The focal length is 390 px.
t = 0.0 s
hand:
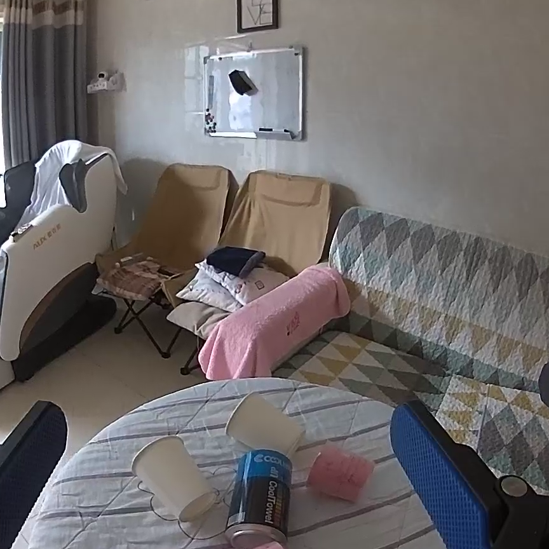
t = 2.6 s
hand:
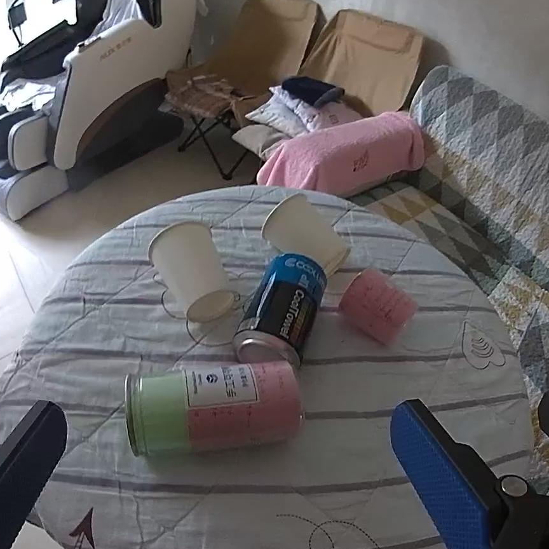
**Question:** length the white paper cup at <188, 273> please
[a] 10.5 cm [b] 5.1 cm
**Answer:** a

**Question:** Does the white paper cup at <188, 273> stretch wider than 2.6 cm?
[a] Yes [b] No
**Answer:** a

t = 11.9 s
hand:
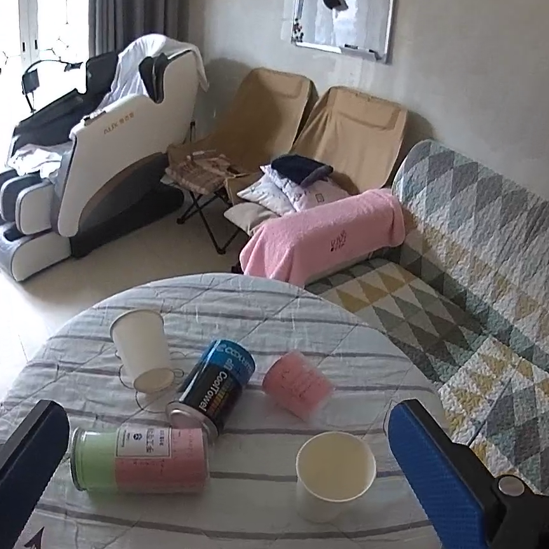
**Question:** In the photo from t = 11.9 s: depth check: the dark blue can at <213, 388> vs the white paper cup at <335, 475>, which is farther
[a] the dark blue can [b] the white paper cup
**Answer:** a

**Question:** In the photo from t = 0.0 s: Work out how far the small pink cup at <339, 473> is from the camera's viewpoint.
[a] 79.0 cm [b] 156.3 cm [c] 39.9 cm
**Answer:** c

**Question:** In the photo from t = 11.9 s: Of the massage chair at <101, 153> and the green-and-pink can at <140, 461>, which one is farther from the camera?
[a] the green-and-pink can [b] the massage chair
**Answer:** b

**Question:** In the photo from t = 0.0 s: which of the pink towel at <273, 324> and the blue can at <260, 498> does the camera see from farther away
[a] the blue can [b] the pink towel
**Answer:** b

